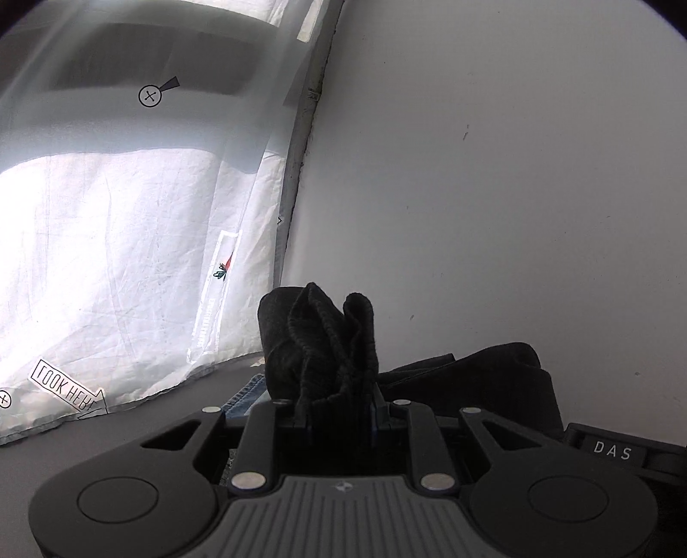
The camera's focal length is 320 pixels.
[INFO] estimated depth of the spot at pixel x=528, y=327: 29 centimetres.
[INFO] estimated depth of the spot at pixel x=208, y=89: 29 centimetres.
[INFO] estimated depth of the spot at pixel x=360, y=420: 12 centimetres.
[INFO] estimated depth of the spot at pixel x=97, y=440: 33 centimetres.
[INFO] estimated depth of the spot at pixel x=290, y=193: 47 centimetres.
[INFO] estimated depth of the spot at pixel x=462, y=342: 35 centimetres.
